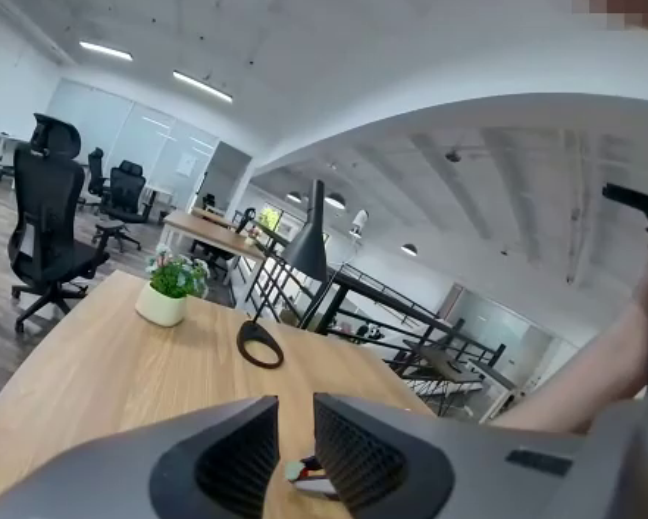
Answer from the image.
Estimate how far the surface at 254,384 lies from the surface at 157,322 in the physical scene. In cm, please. 28.8
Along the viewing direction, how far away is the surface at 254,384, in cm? 45.6
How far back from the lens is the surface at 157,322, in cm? 43.9
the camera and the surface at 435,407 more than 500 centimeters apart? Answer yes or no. no
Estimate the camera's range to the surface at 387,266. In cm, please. 649.5
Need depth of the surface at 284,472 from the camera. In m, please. 0.268
